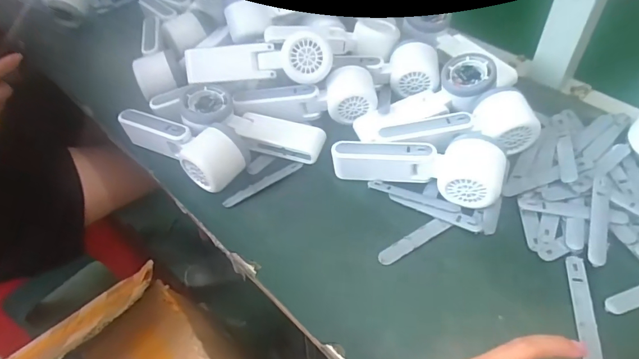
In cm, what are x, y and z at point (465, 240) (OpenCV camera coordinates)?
(13.7, 5.8, 40.6)

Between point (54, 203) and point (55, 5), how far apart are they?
0.319 meters

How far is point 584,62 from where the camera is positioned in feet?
3.537

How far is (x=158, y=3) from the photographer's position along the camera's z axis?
0.649m

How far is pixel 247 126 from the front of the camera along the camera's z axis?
0.486 m

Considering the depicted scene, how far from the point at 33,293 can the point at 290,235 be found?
568 millimetres

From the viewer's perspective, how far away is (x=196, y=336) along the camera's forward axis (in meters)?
0.584

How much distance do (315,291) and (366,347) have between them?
0.211 feet

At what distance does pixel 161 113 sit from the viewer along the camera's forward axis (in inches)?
20.21

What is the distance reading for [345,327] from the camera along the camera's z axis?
0.370 m

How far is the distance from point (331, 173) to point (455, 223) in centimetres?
13.8

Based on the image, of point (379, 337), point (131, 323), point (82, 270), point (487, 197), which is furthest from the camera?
point (82, 270)

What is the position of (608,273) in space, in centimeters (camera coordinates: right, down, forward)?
(24.9, 8.1, 37.3)

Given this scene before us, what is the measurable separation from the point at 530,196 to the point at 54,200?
28.57 inches

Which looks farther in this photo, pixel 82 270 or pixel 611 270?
pixel 82 270

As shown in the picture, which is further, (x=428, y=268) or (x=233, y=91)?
(x=233, y=91)

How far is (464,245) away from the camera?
0.404 metres

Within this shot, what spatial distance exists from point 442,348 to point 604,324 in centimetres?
13.3

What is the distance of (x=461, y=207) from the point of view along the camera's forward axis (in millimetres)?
423

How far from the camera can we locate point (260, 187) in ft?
1.526

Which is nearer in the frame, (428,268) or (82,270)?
(428,268)

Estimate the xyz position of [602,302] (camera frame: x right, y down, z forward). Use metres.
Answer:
(0.238, 0.104, 0.363)

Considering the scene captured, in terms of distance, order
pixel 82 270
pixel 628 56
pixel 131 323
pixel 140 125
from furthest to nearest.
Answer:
pixel 628 56, pixel 82 270, pixel 131 323, pixel 140 125
